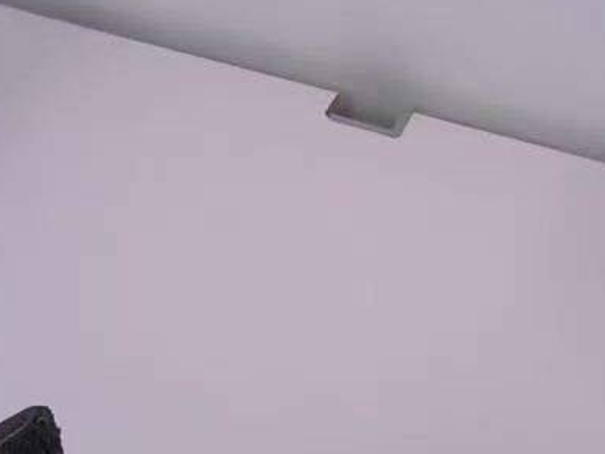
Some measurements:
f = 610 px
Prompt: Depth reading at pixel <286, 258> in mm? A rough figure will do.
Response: 406 mm.

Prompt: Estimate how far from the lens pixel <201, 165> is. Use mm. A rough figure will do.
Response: 466 mm.

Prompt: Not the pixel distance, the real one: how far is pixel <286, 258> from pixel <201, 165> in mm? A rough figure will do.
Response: 111 mm.

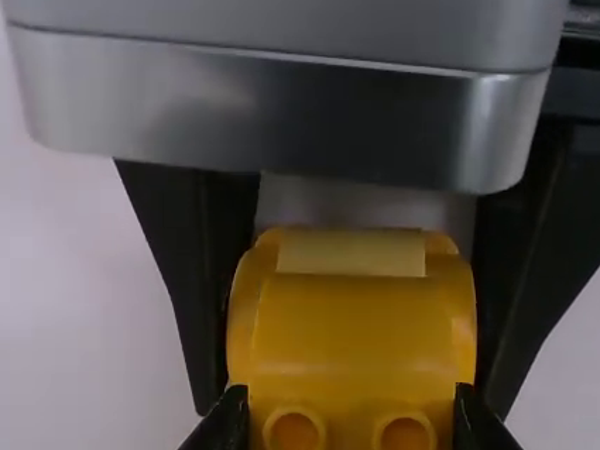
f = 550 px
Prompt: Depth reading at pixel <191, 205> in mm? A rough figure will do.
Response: 108 mm.

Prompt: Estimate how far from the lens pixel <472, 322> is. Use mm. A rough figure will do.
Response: 98 mm.

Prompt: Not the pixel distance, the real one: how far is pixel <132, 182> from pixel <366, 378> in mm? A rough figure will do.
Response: 58 mm.

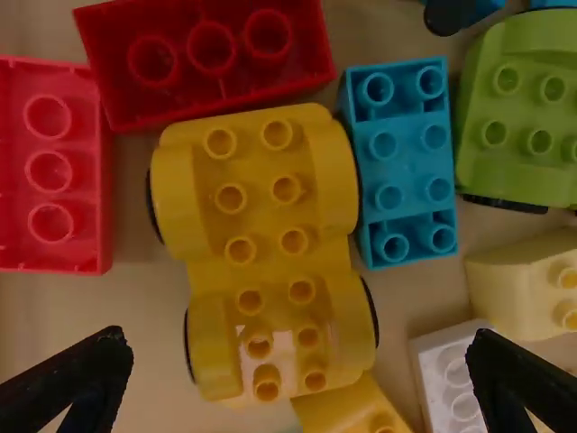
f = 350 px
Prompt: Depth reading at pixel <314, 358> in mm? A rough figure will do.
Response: 117 mm.

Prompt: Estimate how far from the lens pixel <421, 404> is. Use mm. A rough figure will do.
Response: 145 mm.

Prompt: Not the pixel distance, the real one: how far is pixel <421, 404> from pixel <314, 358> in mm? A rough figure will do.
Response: 63 mm.

